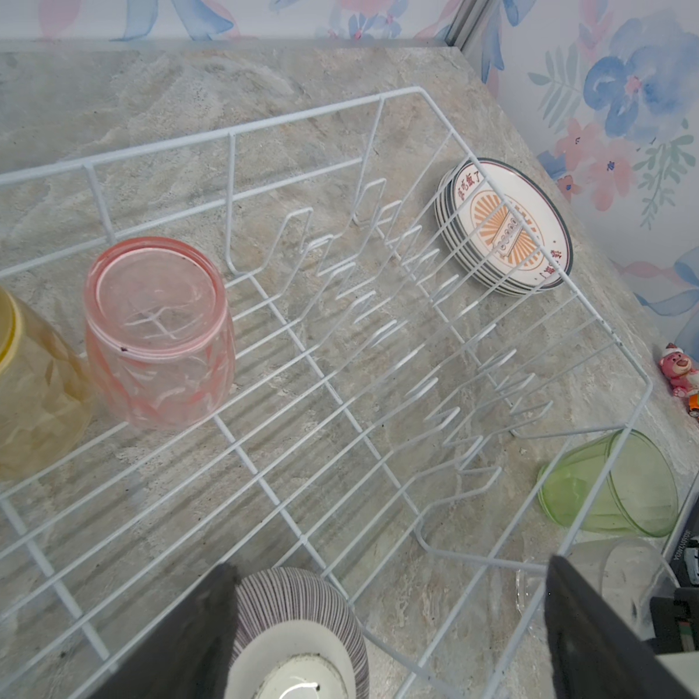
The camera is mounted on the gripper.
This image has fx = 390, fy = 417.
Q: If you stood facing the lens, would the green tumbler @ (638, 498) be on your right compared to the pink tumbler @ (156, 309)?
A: no
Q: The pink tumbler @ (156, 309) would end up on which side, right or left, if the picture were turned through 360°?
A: left
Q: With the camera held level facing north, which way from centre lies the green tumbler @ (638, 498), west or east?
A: east
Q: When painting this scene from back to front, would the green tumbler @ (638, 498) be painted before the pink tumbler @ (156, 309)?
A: yes
